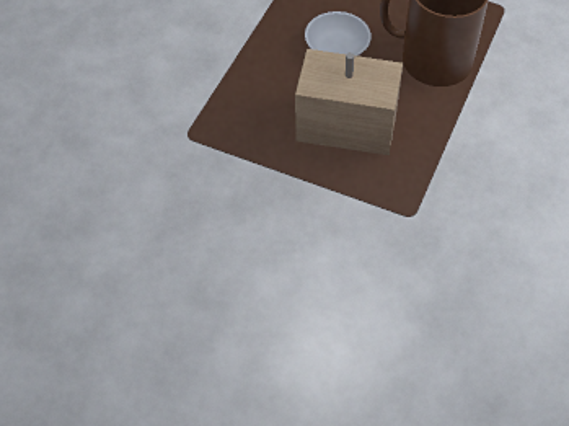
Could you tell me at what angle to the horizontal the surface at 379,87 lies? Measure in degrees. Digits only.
0

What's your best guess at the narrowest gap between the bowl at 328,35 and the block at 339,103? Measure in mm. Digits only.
43

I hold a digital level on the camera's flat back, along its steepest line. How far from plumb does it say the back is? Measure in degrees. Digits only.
56

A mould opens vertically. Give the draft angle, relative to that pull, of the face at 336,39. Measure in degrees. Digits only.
88

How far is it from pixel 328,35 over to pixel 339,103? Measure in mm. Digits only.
183

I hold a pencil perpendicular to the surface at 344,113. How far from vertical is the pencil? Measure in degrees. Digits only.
90

